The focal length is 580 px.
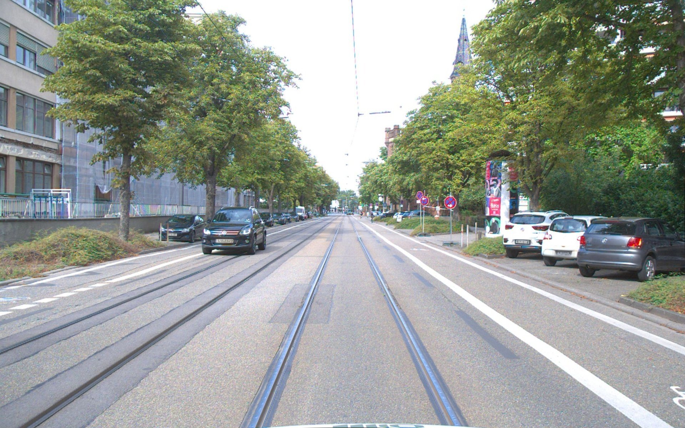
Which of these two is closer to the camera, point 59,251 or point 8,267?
point 8,267

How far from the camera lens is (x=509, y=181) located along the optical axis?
27.5 m

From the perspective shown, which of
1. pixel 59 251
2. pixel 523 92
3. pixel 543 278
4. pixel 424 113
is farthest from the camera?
pixel 424 113

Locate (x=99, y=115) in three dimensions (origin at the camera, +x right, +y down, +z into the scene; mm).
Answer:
(-8738, -3191, 20235)

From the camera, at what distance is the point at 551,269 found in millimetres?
16287

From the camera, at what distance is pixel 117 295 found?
34.6ft

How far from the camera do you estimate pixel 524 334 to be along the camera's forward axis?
24.4 feet

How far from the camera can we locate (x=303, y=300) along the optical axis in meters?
10.1

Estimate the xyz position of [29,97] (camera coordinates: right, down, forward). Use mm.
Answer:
(-21776, -7371, 39332)

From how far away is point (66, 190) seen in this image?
37406 mm

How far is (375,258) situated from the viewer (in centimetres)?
1936

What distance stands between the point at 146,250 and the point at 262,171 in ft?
108

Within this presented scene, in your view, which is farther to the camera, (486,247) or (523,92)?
(523,92)

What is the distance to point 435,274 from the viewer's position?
582 inches

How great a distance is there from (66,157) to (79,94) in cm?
2768

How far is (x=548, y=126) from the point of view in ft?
79.1

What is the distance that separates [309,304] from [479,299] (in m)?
3.16

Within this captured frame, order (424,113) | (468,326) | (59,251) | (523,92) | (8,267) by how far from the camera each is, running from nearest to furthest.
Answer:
1. (468,326)
2. (8,267)
3. (59,251)
4. (523,92)
5. (424,113)

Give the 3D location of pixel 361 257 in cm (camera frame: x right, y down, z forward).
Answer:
(46, 152, 1973)

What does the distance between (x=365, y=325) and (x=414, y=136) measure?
117 ft

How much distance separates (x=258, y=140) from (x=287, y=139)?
1744cm

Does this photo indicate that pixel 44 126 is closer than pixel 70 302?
No

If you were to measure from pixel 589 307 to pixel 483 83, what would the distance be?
1760cm
